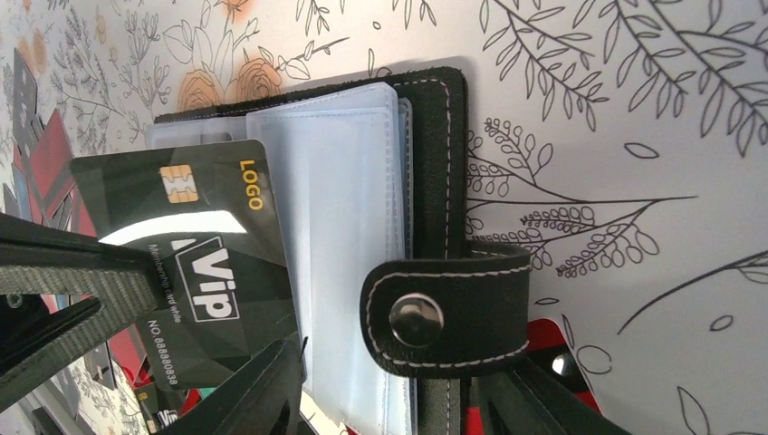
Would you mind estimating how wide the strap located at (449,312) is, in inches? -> I'd say 1.3 in.
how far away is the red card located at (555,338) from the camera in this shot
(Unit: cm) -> Roughly 8.7 cm.
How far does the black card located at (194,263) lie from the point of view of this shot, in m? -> Around 0.123 m.
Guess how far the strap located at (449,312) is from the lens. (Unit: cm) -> About 7.4 cm.
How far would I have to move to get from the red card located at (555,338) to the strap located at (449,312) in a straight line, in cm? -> roughly 3.1 cm
